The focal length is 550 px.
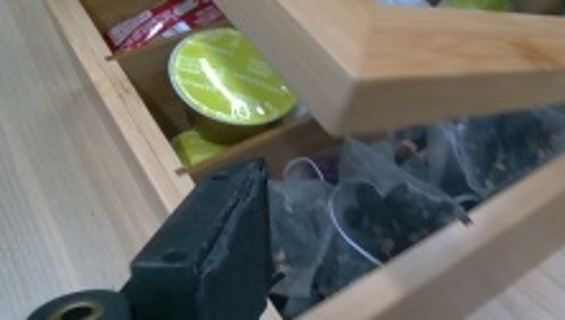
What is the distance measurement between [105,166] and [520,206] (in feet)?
0.678

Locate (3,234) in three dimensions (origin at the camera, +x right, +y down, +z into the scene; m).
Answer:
(-0.124, 0.034, 0.277)

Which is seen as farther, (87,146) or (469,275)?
(87,146)

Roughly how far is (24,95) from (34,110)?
1.4 centimetres

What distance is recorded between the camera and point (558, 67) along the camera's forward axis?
140 mm

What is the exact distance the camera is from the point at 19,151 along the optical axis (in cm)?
30.9

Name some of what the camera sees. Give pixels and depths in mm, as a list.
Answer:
- lid [380,52]: 117 mm

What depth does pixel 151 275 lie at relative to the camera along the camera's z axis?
2.73 inches

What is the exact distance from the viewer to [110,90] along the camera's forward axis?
226 mm

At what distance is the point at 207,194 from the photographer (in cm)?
8.8

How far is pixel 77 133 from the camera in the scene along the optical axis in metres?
0.315

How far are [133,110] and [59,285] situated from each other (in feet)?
0.303

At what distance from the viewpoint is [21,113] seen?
12.84 inches

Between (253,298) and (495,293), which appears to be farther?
(495,293)

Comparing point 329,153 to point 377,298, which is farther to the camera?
point 329,153

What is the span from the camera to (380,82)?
112mm

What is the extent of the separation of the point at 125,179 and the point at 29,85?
96 millimetres

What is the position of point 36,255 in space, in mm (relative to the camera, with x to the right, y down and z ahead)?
(-107, 43, 269)
